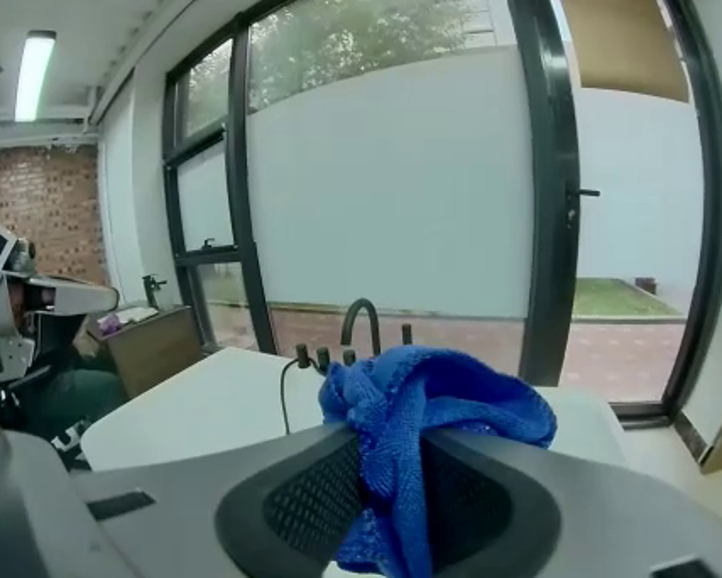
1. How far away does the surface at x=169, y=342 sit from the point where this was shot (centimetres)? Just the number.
108.7
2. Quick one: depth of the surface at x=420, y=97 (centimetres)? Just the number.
90.0
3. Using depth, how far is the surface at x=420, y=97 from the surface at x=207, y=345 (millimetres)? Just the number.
2267
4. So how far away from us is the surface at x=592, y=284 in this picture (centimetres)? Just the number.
77.0
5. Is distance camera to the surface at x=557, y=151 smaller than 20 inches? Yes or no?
No.
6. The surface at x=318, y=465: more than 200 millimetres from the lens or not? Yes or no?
No.
